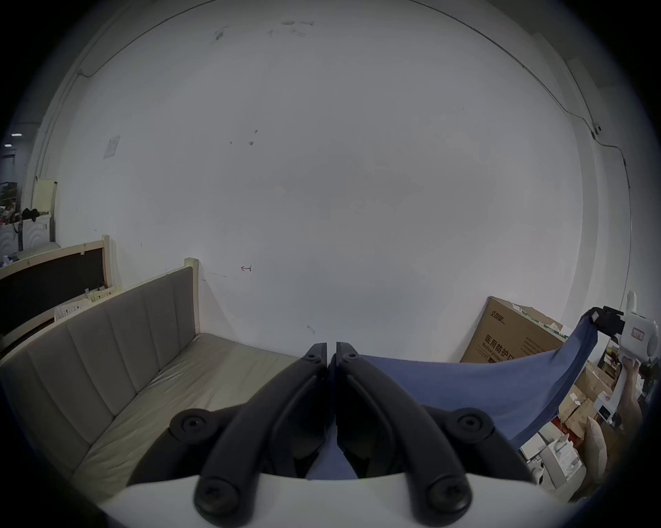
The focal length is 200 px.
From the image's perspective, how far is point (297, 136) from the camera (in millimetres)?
683

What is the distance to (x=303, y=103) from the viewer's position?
2.122 ft

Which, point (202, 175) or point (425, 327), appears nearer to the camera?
point (202, 175)

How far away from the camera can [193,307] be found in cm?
78.2

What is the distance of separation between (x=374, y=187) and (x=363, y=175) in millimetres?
62

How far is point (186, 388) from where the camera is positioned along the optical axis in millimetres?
486

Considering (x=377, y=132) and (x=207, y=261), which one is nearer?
(x=377, y=132)

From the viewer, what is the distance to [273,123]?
66.6 centimetres

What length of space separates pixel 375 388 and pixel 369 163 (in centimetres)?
80.4

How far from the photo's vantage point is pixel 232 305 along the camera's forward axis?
32.74 inches

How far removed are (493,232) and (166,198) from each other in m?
1.660

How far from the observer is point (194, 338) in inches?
30.41

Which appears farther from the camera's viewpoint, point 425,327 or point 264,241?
point 425,327

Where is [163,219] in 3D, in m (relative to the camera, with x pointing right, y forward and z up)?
(-0.849, 0.737, 0.232)

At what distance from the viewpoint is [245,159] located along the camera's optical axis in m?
0.699

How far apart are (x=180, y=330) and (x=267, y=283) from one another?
0.461m

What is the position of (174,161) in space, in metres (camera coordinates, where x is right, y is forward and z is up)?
(-0.777, 0.677, 0.515)

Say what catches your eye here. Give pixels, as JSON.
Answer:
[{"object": "padded grey headboard", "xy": [108, 339]}]
